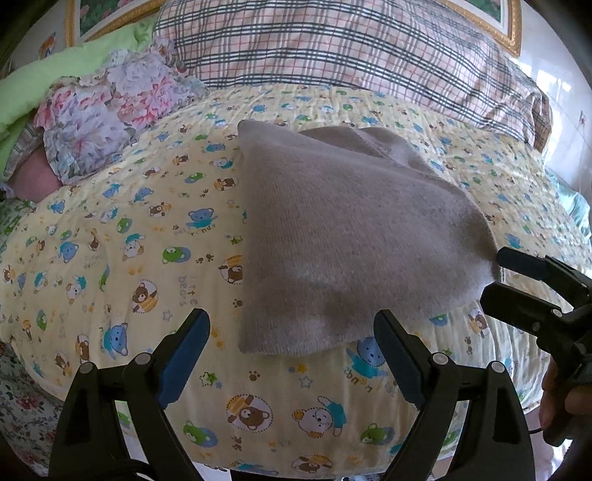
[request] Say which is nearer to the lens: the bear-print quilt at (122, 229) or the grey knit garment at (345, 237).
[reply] the grey knit garment
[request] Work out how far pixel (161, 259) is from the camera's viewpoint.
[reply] about 0.186 metres
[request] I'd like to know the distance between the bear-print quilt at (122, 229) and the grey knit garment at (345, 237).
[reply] about 0.237 metres
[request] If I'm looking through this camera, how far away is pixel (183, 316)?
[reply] about 0.156 metres
